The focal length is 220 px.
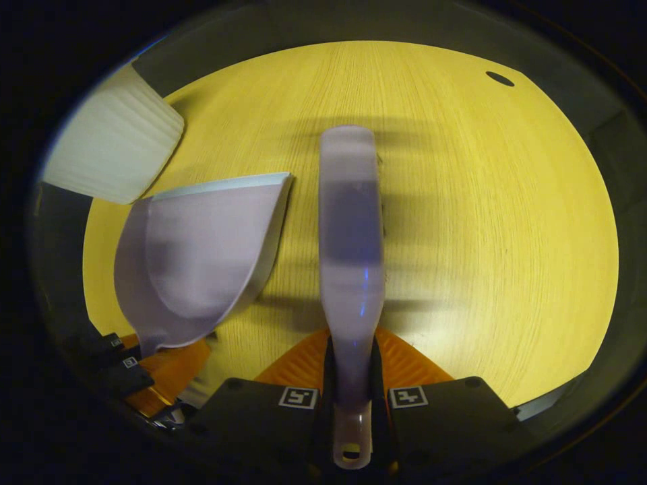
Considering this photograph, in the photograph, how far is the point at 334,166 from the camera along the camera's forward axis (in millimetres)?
104

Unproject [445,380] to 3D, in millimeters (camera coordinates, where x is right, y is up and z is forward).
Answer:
(52, -70, 65)

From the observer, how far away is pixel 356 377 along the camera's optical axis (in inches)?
3.63

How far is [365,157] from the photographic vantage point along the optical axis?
0.338 feet

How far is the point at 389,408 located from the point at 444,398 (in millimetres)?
21

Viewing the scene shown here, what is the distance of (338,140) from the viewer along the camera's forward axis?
105mm

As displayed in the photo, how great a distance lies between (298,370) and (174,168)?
25.7cm

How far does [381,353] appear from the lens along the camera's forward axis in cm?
9.8

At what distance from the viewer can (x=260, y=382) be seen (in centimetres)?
6.8

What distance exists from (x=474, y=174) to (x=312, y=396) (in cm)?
19.6

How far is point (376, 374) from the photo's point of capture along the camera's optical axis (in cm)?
8.0

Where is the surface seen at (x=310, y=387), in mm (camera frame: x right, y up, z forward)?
(-8, -70, 72)

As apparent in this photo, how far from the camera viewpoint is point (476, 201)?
5.29 inches

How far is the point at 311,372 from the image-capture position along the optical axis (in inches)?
3.32

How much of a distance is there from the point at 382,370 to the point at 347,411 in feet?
0.157

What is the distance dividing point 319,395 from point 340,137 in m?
0.139

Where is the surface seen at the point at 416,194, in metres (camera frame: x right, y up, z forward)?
(0.067, 0.041, 0.143)

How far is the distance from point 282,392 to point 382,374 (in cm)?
4.6
